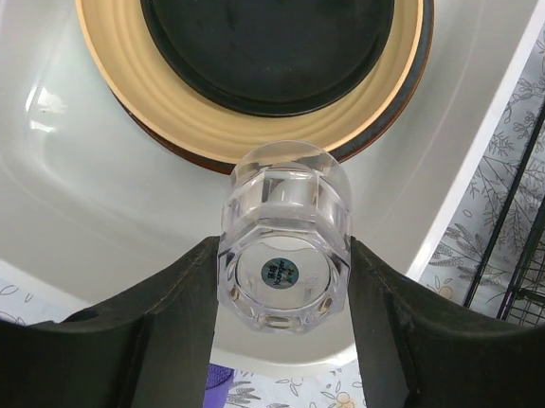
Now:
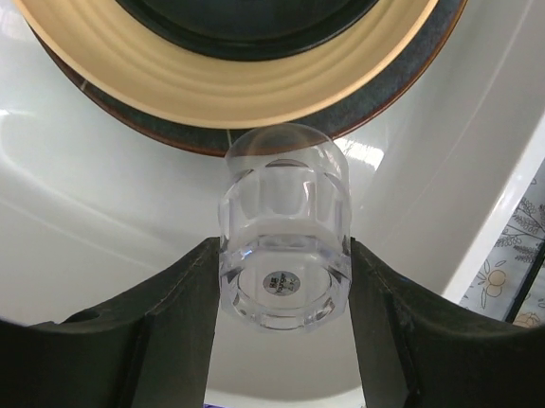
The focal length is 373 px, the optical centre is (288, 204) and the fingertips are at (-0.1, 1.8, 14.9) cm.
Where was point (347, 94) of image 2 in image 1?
[333, 147]
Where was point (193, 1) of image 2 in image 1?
[220, 70]
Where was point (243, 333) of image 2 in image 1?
[240, 328]
